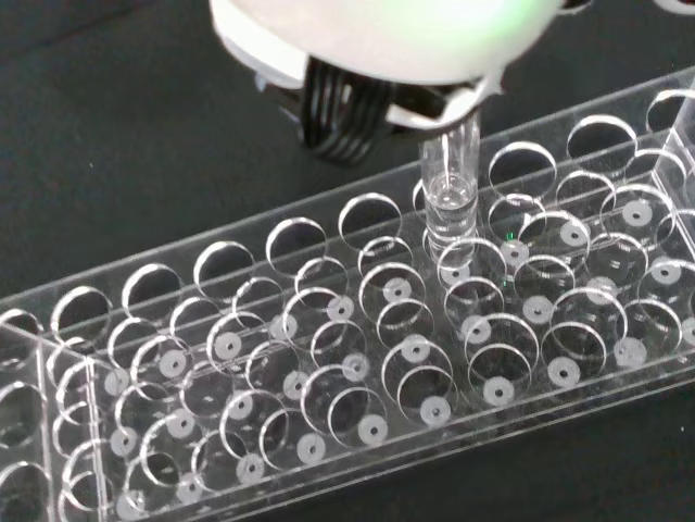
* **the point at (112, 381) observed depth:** 26.5 cm
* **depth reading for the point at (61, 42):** 35.0 cm
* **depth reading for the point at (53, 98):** 33.7 cm
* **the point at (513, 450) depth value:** 23.7 cm
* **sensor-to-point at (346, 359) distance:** 25.4 cm
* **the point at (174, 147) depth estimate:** 31.2 cm
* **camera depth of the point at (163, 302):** 24.6 cm
